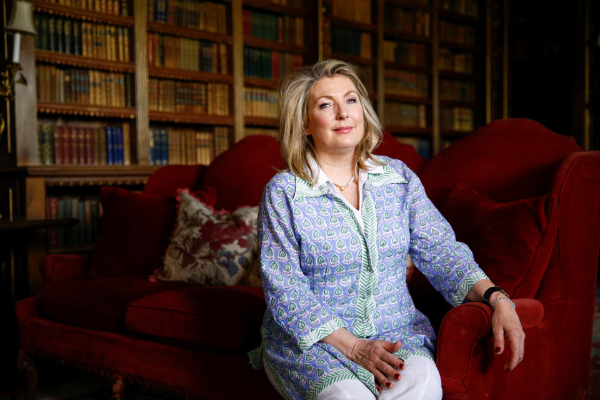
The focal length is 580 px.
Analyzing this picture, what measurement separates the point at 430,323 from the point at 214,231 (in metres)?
1.00

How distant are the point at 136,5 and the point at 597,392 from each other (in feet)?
10.5

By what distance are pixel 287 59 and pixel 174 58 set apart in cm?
89

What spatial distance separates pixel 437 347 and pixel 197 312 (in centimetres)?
84

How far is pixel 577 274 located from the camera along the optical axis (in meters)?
1.67

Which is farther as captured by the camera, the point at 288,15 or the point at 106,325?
the point at 288,15

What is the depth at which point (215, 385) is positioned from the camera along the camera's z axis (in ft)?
5.98

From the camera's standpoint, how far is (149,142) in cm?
371

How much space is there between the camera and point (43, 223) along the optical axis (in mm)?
2582

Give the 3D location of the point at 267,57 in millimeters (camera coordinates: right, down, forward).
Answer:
(-239, -1041, 4207)

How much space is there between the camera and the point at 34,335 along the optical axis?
2312 millimetres

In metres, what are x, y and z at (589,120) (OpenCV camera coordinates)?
(2.57, -0.71, 5.13)

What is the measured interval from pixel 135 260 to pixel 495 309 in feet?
5.46

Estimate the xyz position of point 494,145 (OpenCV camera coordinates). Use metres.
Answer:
(0.68, -0.19, 2.02)

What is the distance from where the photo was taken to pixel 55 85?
342cm

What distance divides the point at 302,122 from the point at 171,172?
1.54m

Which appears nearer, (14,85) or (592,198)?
(592,198)

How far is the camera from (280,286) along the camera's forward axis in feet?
4.50

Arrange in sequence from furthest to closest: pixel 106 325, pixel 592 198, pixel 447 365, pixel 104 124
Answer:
pixel 104 124 → pixel 106 325 → pixel 592 198 → pixel 447 365

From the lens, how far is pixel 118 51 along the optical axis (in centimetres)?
361

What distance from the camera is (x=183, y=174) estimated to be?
116 inches

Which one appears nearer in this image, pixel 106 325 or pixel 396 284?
pixel 396 284

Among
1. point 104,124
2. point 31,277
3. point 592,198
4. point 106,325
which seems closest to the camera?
point 592,198
